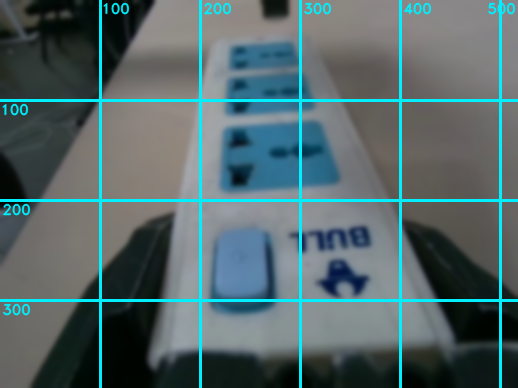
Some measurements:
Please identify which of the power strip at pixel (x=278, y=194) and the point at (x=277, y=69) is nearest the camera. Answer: the power strip at pixel (x=278, y=194)
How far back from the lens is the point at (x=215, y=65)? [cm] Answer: 15.0 centimetres
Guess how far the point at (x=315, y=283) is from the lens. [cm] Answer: 6.4 centimetres
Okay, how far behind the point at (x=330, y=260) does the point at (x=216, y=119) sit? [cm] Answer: 4.5 centimetres
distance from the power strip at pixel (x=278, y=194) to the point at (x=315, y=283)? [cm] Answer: 2.6 centimetres
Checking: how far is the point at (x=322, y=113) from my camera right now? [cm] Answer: 11.2 centimetres
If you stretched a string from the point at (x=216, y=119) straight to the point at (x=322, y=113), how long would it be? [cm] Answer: 3.7 centimetres
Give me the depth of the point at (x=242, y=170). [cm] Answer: 9.2 centimetres
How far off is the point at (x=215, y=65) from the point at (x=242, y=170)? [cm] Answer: 8.1 centimetres
